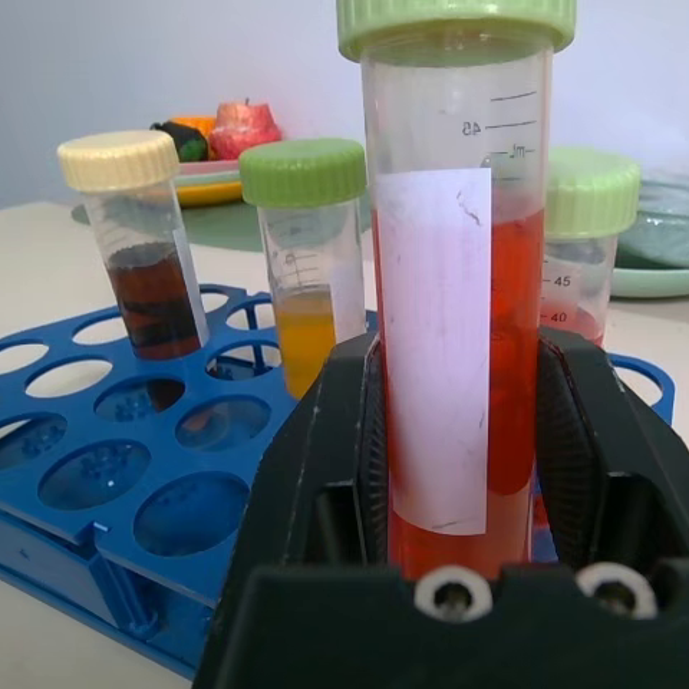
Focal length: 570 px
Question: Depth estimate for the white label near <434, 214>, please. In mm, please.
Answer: Approx. 77 mm.

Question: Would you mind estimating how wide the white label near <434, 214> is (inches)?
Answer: Approx. 0.6 in.

